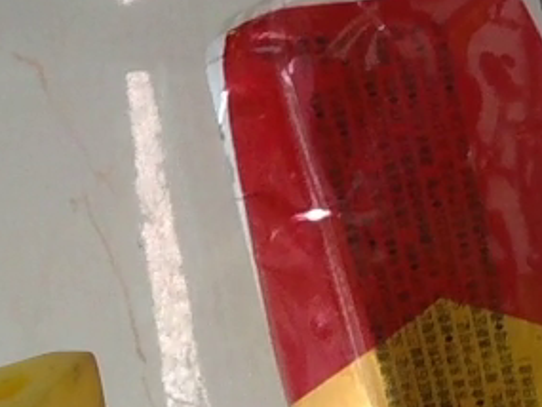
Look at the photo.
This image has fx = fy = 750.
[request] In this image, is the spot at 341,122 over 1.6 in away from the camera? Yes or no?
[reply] Yes.
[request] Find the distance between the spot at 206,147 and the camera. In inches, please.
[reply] 6.3 in.
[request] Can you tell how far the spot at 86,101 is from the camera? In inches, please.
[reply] 6.6 in.
